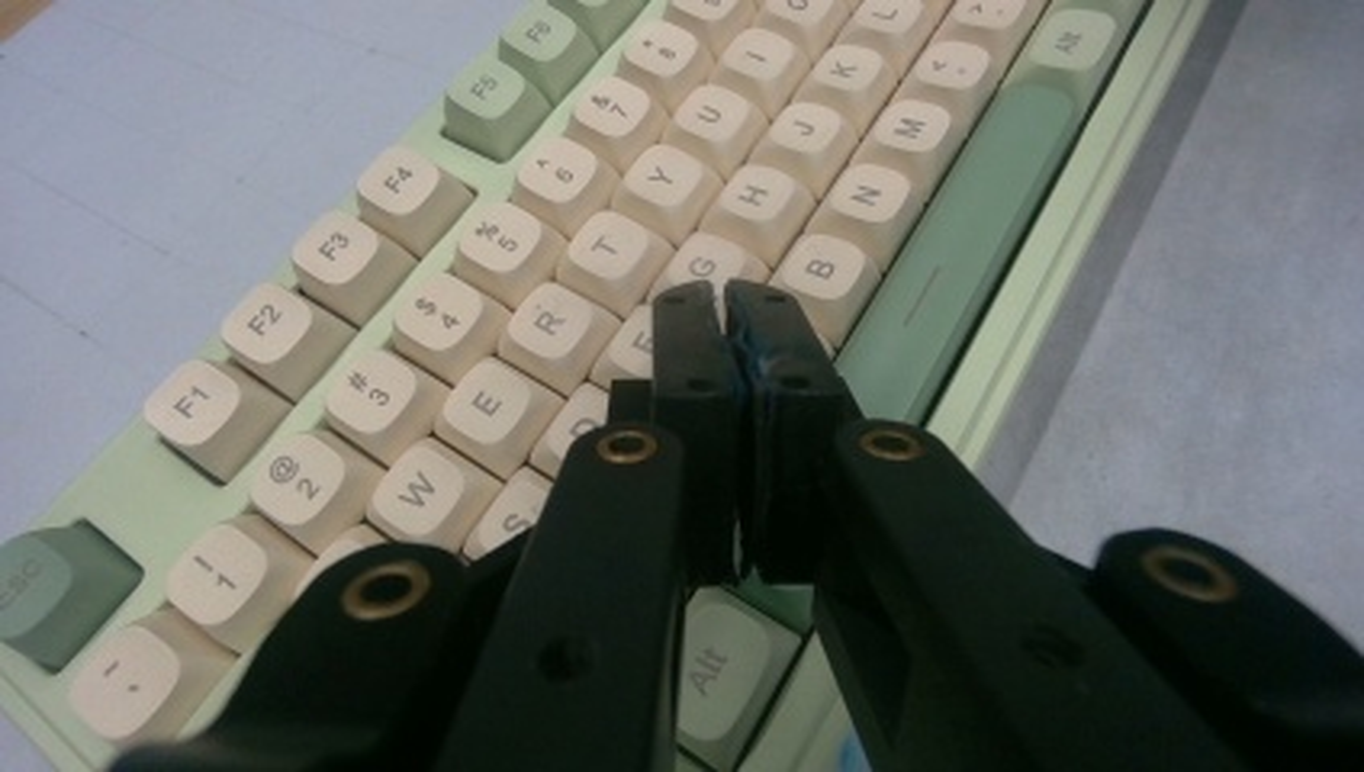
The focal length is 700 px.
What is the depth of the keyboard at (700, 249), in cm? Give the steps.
Actual span ≈ 22.7 cm
Opposite edges: (97, 460), (1166, 87)
Span in the image = √((1166 - 97)² + (460 - 87)²) = 1132 px
Distance from the camera = focal length · actual span / span in the image = 700 · 22.7 / 1132 = 14.0 cm
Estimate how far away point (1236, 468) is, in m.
0.128
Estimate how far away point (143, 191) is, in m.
0.212
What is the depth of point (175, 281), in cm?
19.3
